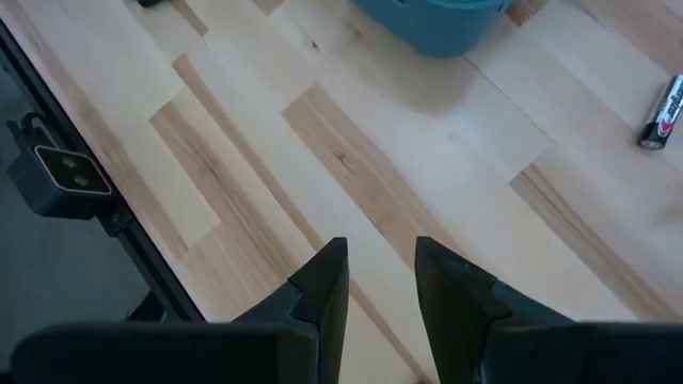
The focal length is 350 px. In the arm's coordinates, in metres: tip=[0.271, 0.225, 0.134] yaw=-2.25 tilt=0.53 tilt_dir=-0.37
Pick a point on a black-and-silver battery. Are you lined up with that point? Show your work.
Black-and-silver battery: pixel (657, 129)
Going straight down, the gripper lands at: (396, 250)
Offset right in the image ≈ 0.168 m
Offset up in the image ≈ 0.077 m
Image right, in the arm's axes = (cos(yaw), sin(yaw)) = (cos(-2.25), sin(-2.25)) = (-0.628, -0.778)
Image up, in the arm's axes = (-sin(yaw), cos(yaw)) = (0.778, -0.628)
Move = offset right × image right + offset up × image up = 0.168 × (-0.628, -0.778) + 0.077 × (0.778, -0.628) = (-0.046, -0.179) m
New position = tip + move = (0.271, 0.225) + (-0.046, -0.179) = (0.225, 0.046) m
Length of the move = √((-0.046)² + (-0.179)²) = 0.185 m
Lined up (within 0.02 m)? 0.185 ≥ 0.02, so no
